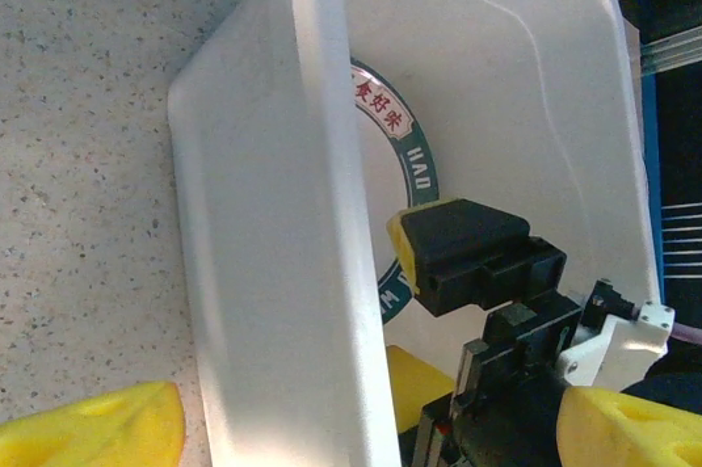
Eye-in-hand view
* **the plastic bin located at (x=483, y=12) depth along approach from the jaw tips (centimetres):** 26.8
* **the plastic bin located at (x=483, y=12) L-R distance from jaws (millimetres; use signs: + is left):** -68
